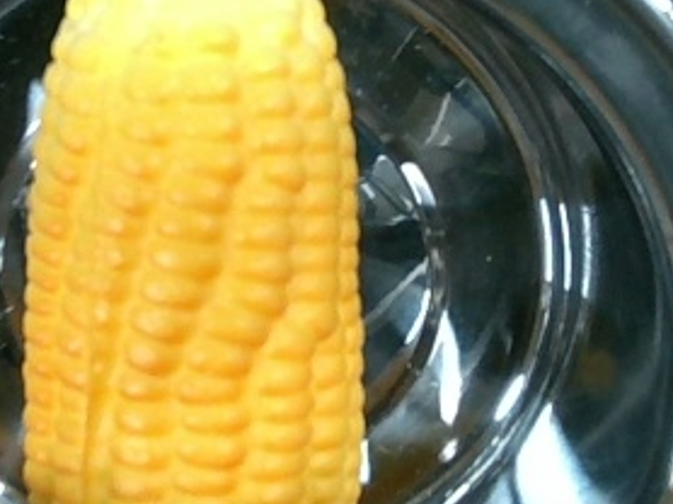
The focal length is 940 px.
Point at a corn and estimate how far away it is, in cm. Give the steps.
Pixel: (202, 267)
Edges: (27, 258), (357, 258)
Span in the image = 357 - 27 = 330 px
Actual span ~ 4.0 cm
Depth = focal length * actual span / span in the image = 940 * 4.0 / 330 = 11.4 cm
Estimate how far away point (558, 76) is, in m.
0.170
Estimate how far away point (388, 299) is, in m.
0.295
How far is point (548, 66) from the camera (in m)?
0.175
